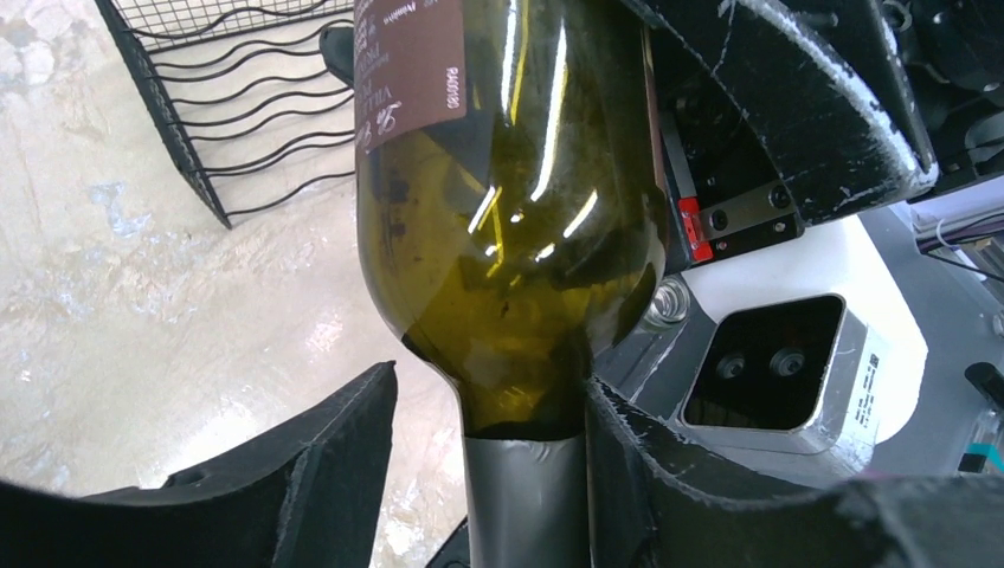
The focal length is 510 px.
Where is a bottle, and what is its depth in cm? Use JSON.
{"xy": [514, 213], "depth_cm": 9.8}
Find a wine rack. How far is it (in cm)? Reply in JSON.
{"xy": [245, 101], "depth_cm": 51.7}
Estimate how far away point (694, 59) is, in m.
0.138
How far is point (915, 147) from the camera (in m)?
0.088
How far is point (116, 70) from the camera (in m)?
0.486
